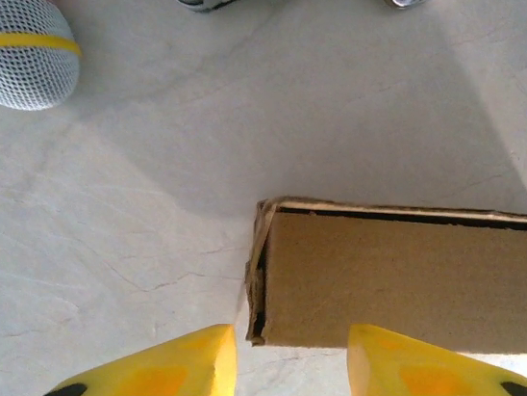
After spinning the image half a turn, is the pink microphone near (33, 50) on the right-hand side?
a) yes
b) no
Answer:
a
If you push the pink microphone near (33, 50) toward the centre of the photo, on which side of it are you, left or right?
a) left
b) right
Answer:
a
